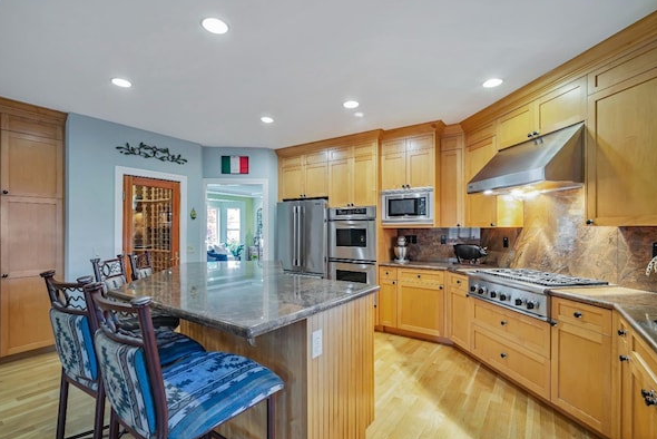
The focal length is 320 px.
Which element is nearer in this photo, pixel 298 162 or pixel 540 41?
pixel 540 41

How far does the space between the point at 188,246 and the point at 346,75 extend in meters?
3.26

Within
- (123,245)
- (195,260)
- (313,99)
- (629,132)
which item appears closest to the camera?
(629,132)

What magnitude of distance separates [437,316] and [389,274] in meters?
0.73

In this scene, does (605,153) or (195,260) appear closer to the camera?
(605,153)

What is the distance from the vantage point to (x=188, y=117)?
3594 mm

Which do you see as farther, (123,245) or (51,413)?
(123,245)

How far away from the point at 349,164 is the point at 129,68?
103 inches

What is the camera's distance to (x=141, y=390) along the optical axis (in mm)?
994

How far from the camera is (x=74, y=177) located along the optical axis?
11.4 feet

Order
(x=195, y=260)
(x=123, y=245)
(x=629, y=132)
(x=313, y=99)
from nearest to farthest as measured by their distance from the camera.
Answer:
(x=629, y=132) → (x=313, y=99) → (x=123, y=245) → (x=195, y=260)

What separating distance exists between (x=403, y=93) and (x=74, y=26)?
7.93 feet

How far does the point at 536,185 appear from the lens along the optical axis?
254 cm

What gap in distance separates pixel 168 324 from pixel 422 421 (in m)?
1.83

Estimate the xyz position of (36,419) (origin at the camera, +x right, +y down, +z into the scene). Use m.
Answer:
(-2.05, 1.40, 2.23)

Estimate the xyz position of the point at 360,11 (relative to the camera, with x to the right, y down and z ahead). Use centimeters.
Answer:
(18, -118, 183)

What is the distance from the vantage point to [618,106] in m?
2.07

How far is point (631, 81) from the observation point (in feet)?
6.56

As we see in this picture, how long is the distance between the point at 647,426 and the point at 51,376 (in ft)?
13.8

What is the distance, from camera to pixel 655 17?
1830 millimetres

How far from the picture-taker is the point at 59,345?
4.90ft

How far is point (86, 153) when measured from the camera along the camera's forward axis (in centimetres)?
358

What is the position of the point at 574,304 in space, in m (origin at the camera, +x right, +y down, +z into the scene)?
(1.59, 0.55, 2.04)
